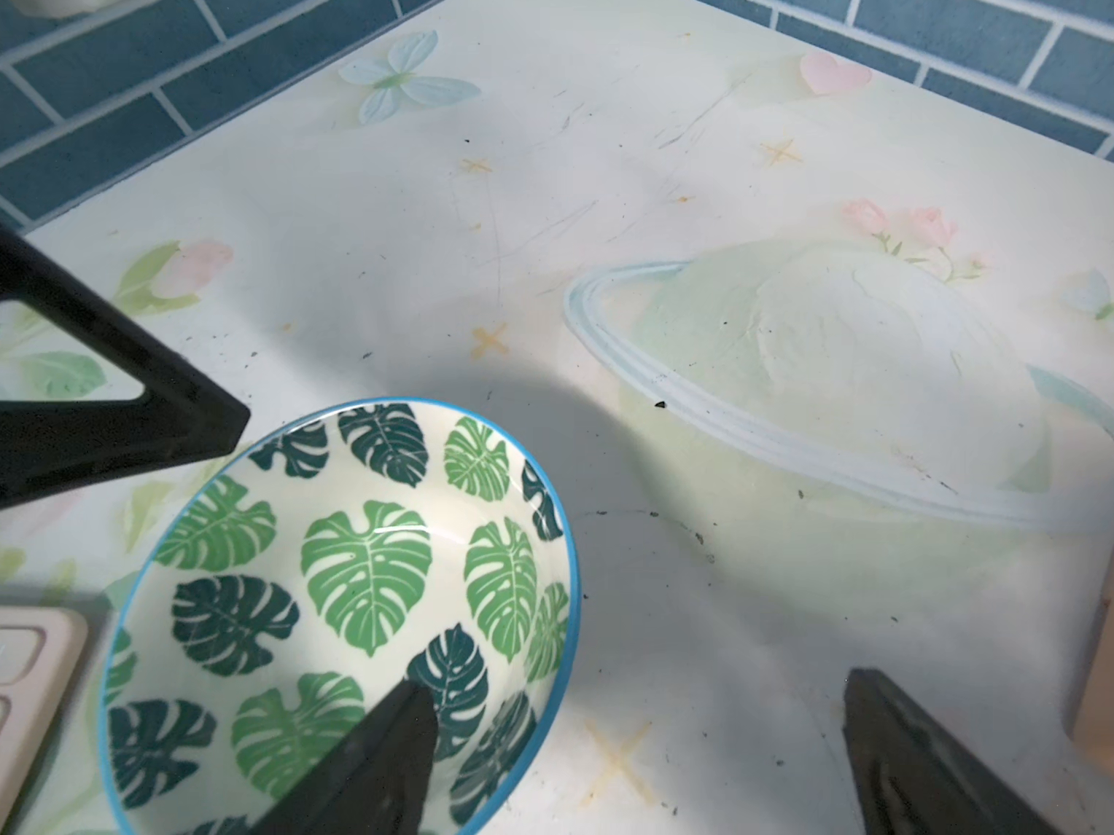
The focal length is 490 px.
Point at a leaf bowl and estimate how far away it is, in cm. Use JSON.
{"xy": [369, 557], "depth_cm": 17.8}
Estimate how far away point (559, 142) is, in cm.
33.7
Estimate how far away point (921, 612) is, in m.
0.19
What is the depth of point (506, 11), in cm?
42.9
